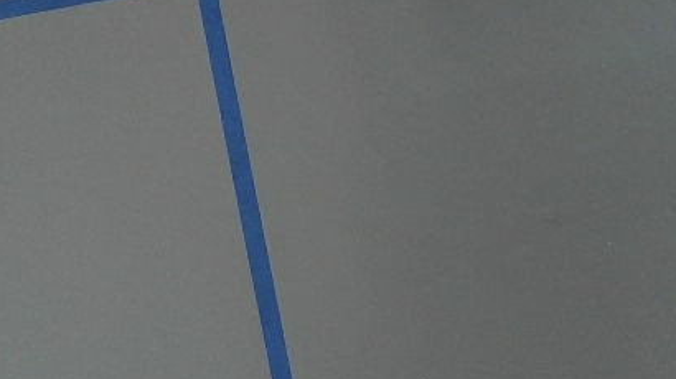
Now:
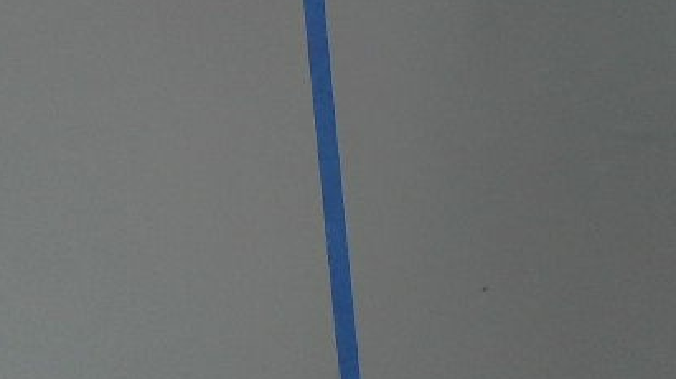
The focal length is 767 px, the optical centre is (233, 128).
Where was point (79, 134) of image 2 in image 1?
[12, 266]
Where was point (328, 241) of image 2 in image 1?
[268, 349]
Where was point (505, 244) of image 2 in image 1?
[439, 335]
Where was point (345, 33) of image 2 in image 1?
[264, 144]
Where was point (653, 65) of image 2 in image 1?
[559, 148]
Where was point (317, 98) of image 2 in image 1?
[243, 209]
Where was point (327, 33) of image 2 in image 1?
[246, 146]
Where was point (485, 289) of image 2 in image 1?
out of view
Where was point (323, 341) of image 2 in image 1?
out of view
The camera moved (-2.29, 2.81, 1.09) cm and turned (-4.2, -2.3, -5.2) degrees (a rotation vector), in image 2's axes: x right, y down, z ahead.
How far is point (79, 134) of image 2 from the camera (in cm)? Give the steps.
Same point in image 1: (12, 266)
Lens distortion: small
Corrected for the turn = (12, 266) rotated by (4.2, 2.3, 5.2) degrees = (38, 189)
Shift in y = 189 − 134 = 55 px
Pixels from centre = 189 − 128 = 61 px
Depth = (focal length × move down − pixels from centre × move ahead) ÷ shift = (767 × 2.81 − 61 × 1.09) ÷ 55 = (2155.27 − 66.49) ÷ 55 = 2088.78 ÷ 55 = 38.0 cm
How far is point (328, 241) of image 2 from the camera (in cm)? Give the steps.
Same point in image 1: (268, 349)
Lens distortion: small
Corrected for the turn = (268, 349) rotated by (4.2, 2.3, 5.2) degrees = (281, 293)
Shift in y = 293 − 241 = 52 px
Pixels from centre = 293 − 128 = 165 px
Depth = (focal length × move down − pixels from centre × move ahead) ÷ shift = (767 × 2.81 − 165 × 1.09) ÷ 52 = (2155.27 − 179.85) ÷ 52 = 1975.42 ÷ 52 = 38.0 cm
